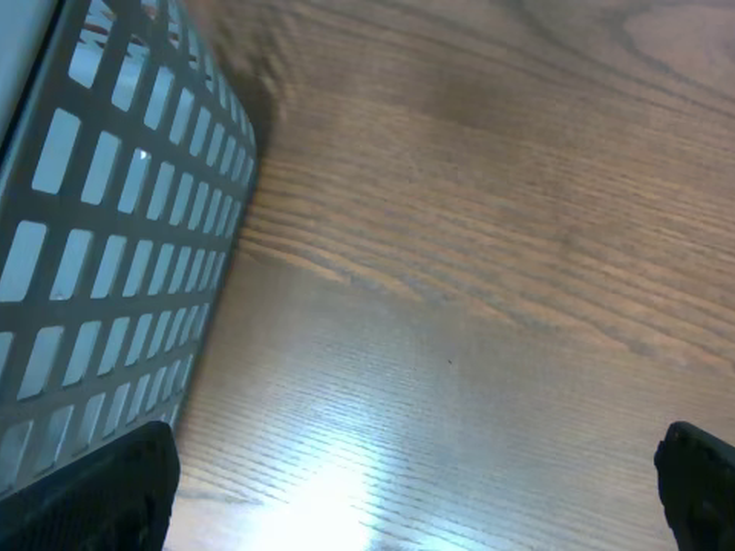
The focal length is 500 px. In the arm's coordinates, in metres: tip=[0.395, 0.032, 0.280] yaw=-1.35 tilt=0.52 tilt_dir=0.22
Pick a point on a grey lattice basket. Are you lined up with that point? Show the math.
Grey lattice basket: at (88, 140)
Going straight down, the gripper lands at: (409, 344)
Error right in the image ≈ -0.111 m
Error up in the image ≈ 0.085 m
Image right, in the arm's axes = (cos(yaw), sin(yaw)) = (cos(-1.35), sin(-1.35)) = (0.219, -0.976)
Image up, in the arm's axes = (-sin(yaw), cos(yaw)) = (0.976, 0.219)
Move = error right * image right + error up * image up = -0.111 * (0.219, -0.976) + 0.085 * (0.976, 0.219) = (0.059, 0.127) m
Target = tip + move = (0.395, 0.032) + (0.059, 0.127) = (0.454, 0.159) m
Distance to move = sqrt(0.059^2 + 0.127^2) = 0.140 m
Lined up (within 0.02 m)? 0.140 >= 0.02, so no
